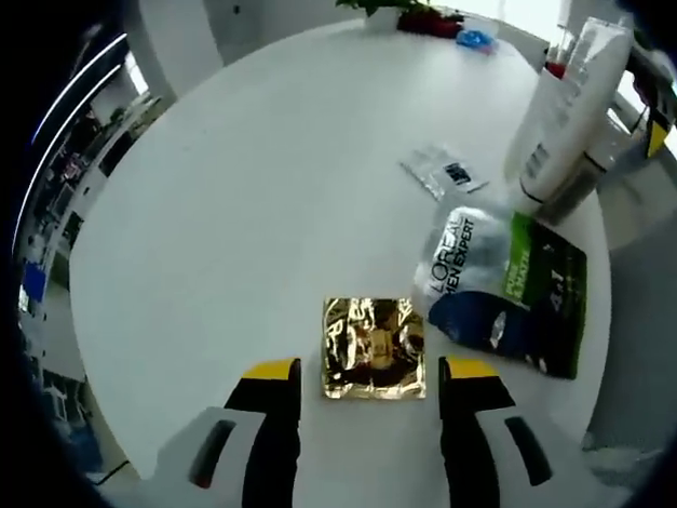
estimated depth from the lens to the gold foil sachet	12.9cm
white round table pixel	(x=265, y=179)
